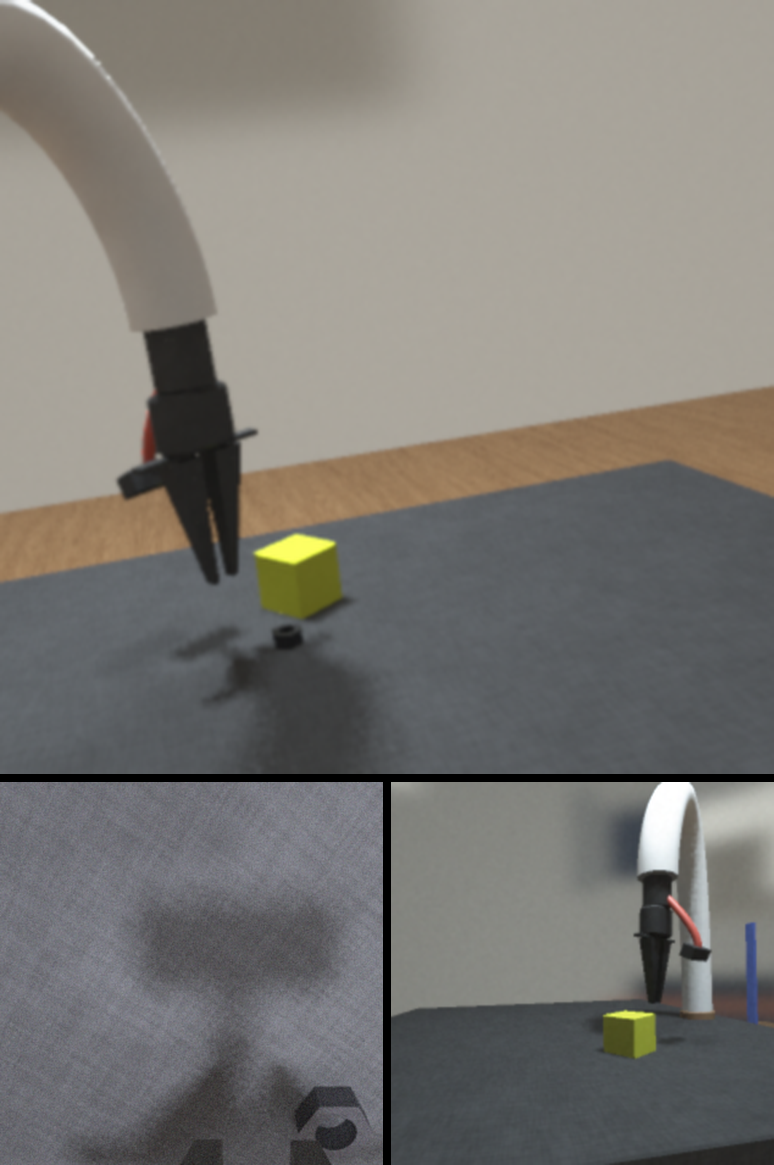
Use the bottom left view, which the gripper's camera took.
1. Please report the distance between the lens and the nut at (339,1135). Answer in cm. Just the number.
16.6
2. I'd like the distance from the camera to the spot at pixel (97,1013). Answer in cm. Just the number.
16.5
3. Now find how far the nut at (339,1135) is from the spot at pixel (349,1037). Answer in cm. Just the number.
4.3
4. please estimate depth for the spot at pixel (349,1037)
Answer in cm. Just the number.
15.7
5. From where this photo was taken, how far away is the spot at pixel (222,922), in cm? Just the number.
14.8
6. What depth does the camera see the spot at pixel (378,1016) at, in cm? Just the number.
15.3
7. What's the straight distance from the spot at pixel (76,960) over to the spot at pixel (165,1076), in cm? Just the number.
5.5
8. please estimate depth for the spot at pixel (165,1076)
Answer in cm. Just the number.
17.2
